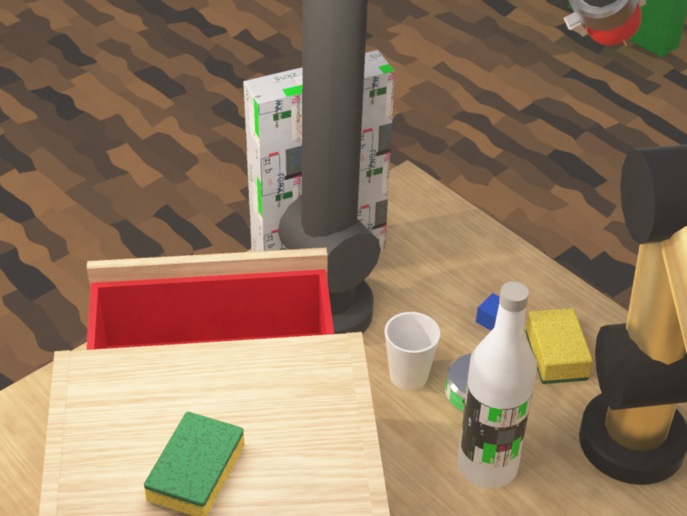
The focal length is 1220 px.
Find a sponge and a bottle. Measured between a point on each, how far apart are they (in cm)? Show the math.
Sponge: pixel (195, 464), depth ≈ 111.7 cm
Bottle: pixel (498, 396), depth ≈ 138.1 cm
Gap across the image ≈ 31.2 cm
Depth gap = 138.1 - 111.7 = 26.4 cm
Distance = √(gap across the image² + depth gap²) = √(31.2² + 26.4²) = 40.9 cm
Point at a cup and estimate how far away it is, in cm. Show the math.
Position in the image: (411, 337)
Edge pixels: (396, 386), (418, 312)
Apparent size = √((418 - 396)² + (386 - 312)²) = 77 px
Actual size ≈ 10.2 cm
Distance = focal length · actual size / apparent size = 1220 · 10.2 / 77 = 161.6 cm
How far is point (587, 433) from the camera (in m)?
1.518
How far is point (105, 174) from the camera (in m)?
3.132
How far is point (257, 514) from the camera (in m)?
1.110
